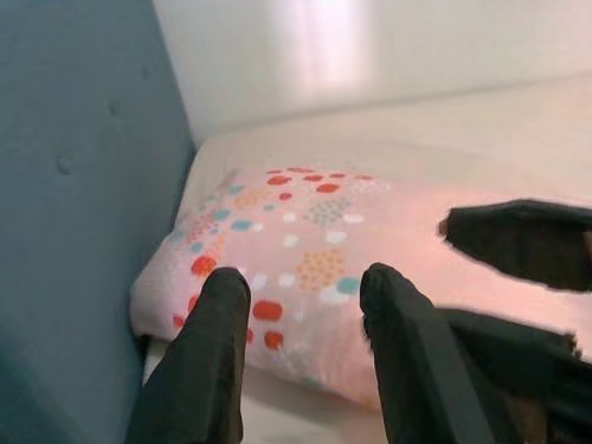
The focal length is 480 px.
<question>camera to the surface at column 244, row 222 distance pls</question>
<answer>0.641 m or so.</answer>
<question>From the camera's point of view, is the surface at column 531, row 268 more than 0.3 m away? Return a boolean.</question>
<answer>False</answer>
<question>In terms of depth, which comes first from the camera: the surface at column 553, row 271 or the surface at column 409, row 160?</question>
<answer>Closer: the surface at column 553, row 271</answer>
